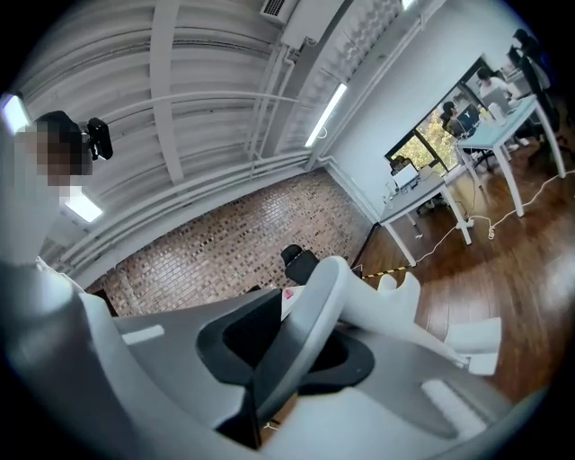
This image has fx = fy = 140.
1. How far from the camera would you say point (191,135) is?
around 4.1 ft
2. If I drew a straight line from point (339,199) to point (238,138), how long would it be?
around 8.4 ft
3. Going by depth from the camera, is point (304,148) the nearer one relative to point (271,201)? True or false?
false
